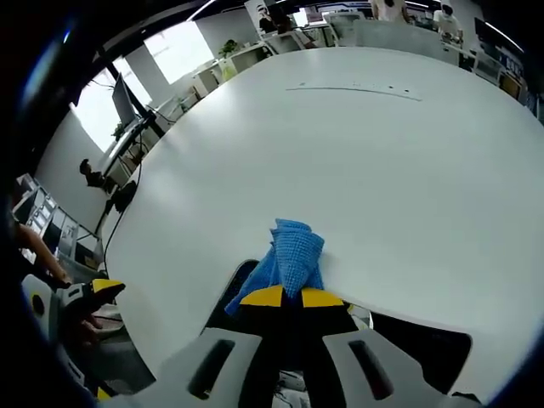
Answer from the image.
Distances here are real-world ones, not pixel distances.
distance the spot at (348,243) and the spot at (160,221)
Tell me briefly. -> Approximately 0.272 m.
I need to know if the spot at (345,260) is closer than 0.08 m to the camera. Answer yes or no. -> no
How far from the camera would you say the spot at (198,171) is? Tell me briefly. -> Roughly 0.272 m from the viewpoint.
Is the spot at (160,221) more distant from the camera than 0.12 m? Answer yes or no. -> yes
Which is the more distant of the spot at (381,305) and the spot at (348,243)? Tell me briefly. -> My answer is the spot at (348,243).
